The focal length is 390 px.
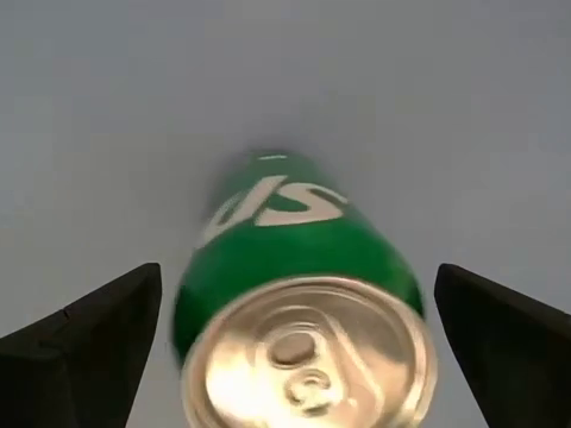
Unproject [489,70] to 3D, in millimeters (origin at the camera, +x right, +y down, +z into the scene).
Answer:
(95, -67, 185)

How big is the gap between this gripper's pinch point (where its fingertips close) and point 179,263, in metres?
0.10

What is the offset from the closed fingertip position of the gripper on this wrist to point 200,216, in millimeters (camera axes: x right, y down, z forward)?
(-46, -18, 78)

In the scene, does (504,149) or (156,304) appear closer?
(156,304)

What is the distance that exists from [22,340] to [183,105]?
0.13 m

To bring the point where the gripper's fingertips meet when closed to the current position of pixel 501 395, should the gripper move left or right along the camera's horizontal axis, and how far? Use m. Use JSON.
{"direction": "right", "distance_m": 0.041}

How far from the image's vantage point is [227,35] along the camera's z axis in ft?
0.55

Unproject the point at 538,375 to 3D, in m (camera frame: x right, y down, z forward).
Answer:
(0.047, 0.030, 0.074)

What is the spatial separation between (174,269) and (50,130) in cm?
8.6

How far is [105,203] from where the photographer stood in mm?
180

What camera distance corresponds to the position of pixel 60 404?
0.06 m

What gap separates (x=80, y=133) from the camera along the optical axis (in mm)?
170

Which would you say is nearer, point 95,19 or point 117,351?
point 117,351

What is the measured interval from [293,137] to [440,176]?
0.252 feet

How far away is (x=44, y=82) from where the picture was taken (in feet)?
0.53

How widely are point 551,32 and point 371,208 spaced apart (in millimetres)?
114

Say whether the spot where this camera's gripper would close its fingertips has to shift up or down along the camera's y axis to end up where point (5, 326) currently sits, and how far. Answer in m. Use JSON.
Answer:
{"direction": "down", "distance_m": 0.039}

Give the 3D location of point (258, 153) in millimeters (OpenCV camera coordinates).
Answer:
(-13, -28, 182)

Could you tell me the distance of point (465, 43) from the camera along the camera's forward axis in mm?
180

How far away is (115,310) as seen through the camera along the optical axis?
0.247 ft

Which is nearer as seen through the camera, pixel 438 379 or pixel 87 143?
pixel 87 143

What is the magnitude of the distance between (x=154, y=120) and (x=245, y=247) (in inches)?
4.59

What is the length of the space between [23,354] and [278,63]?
15.2 cm

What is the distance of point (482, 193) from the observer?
0.659 feet

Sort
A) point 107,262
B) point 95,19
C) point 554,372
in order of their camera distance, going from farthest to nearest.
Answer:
point 107,262 > point 95,19 > point 554,372

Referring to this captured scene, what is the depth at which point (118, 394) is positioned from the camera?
78 mm

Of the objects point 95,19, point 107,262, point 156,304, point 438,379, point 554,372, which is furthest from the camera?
point 438,379
